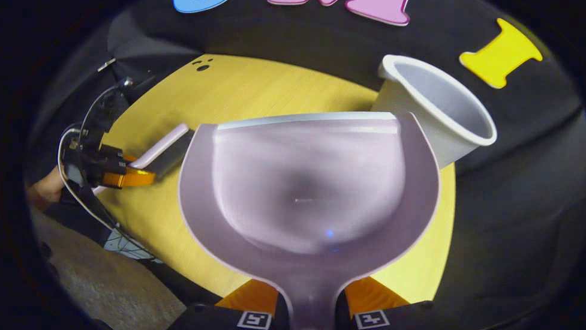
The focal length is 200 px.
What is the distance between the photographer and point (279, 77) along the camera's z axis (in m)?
0.514

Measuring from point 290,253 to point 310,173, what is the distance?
3.27 inches

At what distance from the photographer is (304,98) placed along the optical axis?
0.462 m

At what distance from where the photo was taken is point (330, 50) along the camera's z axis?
46.6 cm

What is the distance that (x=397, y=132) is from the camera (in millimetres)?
166

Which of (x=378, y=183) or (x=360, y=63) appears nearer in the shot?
(x=378, y=183)

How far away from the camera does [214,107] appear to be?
0.447 m

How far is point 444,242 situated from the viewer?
0.281 meters

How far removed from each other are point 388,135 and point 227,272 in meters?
0.327

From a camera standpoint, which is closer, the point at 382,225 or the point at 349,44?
the point at 382,225

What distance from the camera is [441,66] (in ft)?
1.069

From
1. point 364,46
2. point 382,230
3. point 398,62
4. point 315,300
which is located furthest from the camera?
point 364,46

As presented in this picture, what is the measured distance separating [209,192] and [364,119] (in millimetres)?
166

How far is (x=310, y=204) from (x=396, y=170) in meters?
0.086

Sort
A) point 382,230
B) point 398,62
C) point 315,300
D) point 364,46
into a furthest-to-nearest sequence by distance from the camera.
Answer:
point 364,46 → point 398,62 → point 382,230 → point 315,300

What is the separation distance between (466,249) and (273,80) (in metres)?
0.698

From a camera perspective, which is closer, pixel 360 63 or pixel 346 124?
pixel 346 124

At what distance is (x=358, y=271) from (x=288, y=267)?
0.168ft

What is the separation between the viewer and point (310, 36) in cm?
43.6

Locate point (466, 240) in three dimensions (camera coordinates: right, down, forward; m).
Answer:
(0.383, 0.181, 0.260)

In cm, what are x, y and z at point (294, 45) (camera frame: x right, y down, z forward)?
(-0.8, -42.3, 48.8)

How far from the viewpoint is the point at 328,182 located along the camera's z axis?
170 mm

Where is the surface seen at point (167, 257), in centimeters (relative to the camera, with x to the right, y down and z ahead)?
(-24.4, 18.6, 26.5)
